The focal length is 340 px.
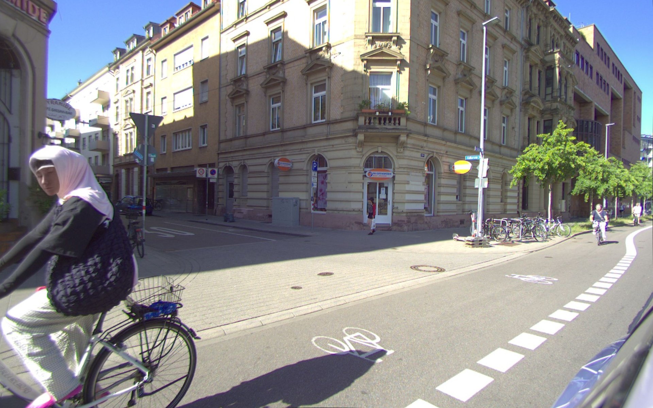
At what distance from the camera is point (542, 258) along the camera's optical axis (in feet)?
31.2

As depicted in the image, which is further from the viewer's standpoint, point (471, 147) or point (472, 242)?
point (471, 147)

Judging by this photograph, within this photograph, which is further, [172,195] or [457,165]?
[172,195]

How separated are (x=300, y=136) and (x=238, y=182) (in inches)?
248

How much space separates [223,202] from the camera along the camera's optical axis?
23.8 metres

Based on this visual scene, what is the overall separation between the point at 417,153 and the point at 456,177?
3831 millimetres

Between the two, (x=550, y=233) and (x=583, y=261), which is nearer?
(x=583, y=261)

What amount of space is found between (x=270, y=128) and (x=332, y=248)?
11958 mm

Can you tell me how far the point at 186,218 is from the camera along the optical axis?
22957 mm

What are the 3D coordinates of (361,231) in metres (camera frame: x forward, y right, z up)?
(15.14, 1.77, -1.37)

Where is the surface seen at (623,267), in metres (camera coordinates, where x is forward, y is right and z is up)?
(8.28, 7.39, -1.58)

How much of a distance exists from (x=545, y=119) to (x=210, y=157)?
26507 mm

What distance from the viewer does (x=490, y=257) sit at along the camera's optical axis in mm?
9364

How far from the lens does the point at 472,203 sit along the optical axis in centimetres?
2023

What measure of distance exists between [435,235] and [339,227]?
4.51 m

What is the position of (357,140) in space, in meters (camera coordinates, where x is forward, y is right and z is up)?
(16.11, 1.69, 2.75)

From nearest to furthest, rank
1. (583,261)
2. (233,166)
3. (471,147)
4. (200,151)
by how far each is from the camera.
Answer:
(583,261), (471,147), (233,166), (200,151)

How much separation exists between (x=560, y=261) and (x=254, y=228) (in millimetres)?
12790

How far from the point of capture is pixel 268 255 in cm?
922

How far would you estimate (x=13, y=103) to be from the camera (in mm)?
8456

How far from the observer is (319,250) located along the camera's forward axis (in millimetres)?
10246

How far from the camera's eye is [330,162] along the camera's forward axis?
17.1 metres

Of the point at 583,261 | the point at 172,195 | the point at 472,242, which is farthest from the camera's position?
the point at 172,195
